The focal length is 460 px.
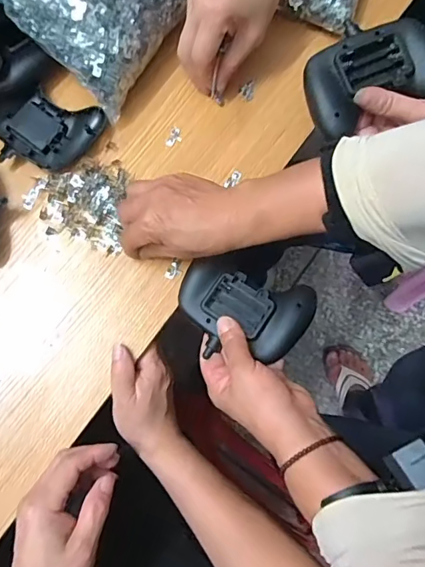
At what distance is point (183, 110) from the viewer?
484 mm

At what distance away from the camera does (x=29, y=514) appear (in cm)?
35.5

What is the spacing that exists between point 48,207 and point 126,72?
16.0 centimetres

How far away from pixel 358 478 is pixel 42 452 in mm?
278

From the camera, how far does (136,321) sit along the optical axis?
0.454 metres

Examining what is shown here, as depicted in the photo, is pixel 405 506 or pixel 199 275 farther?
pixel 199 275

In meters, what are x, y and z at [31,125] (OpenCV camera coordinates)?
(-0.194, -0.170, 0.464)

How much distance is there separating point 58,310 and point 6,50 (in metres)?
0.281

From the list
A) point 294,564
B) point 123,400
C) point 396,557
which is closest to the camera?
point 396,557

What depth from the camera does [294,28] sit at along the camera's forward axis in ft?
1.652

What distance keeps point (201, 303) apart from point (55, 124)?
243 mm

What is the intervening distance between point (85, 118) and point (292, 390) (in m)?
0.338

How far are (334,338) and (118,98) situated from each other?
94.5 cm

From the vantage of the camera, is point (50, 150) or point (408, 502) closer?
point (408, 502)

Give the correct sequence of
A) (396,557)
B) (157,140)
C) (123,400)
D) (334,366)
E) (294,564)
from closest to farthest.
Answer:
(396,557)
(294,564)
(123,400)
(157,140)
(334,366)

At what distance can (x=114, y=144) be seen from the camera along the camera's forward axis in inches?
18.70

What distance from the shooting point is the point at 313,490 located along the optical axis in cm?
34.0

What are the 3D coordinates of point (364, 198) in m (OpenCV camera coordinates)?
(0.100, -0.058, 0.309)

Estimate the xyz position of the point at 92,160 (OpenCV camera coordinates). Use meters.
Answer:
(-0.128, -0.132, 0.470)

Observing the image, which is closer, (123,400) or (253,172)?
(123,400)

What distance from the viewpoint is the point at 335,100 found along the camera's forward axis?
408 mm

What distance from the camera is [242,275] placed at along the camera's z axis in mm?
442

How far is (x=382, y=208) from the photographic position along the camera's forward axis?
30.7cm
